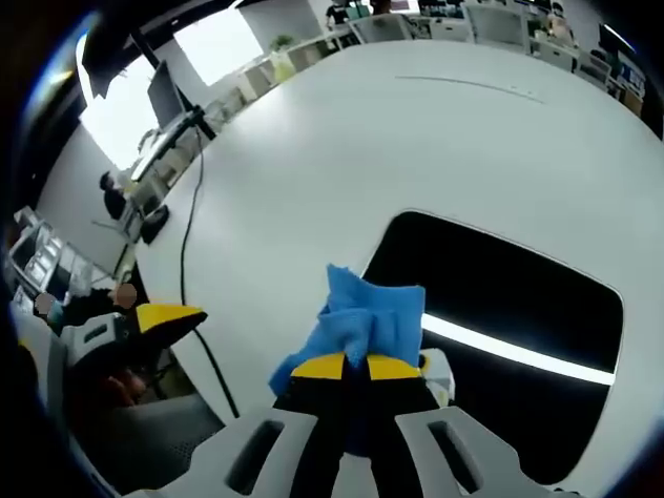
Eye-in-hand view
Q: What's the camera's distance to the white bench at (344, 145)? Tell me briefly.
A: Looking through the camera, the white bench at (344, 145) is about 0.247m away.
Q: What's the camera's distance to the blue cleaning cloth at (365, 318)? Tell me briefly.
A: Looking through the camera, the blue cleaning cloth at (365, 318) is about 0.107m away.
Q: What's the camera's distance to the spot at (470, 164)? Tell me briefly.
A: Looking through the camera, the spot at (470, 164) is about 0.171m away.
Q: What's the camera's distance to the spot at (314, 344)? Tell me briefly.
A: Looking through the camera, the spot at (314, 344) is about 0.118m away.
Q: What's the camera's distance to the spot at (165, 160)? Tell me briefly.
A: Looking through the camera, the spot at (165, 160) is about 2.546m away.
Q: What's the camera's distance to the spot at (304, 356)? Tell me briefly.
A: Looking through the camera, the spot at (304, 356) is about 0.118m away.
